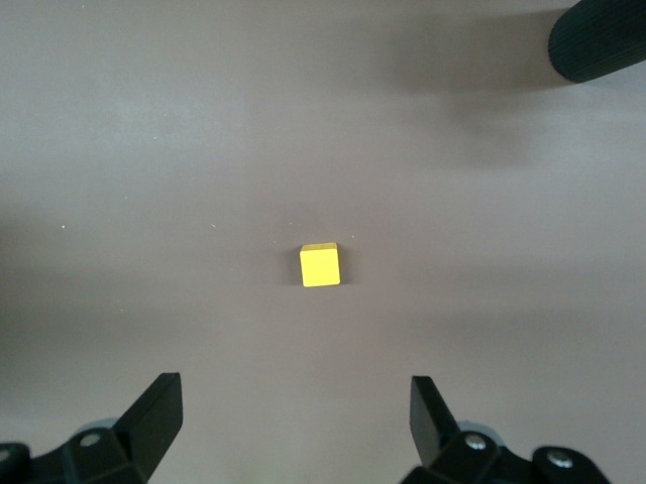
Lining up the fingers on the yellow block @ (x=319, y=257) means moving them six millimetres right and zero millimetres up.
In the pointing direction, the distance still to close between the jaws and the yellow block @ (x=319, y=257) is three hundred fifty-three millimetres.
